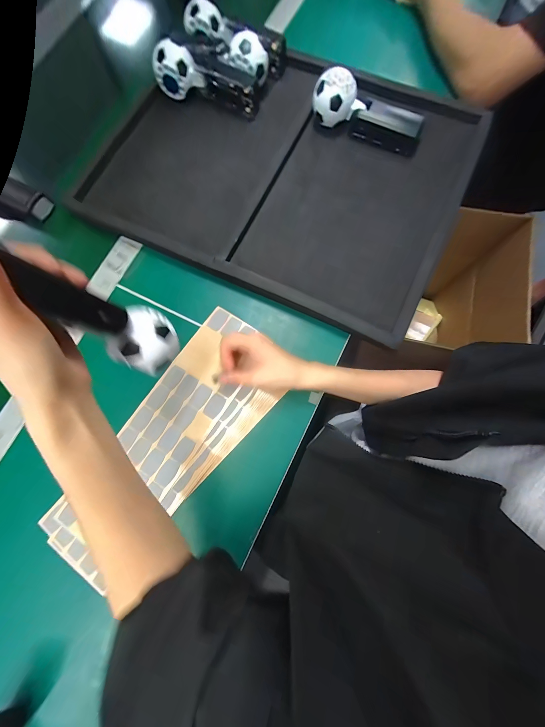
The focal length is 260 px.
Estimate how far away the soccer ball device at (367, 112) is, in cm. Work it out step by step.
Opposite edges: (313, 89), (421, 130)
Physical size: about 17.5 cm
Size in the image = sqrt((421 - 313)^2 + (130 - 89)^2) = 116 px
Distance = focal length * physical size / size in the image = 260 * 17.5 / 116 = 39.2 cm
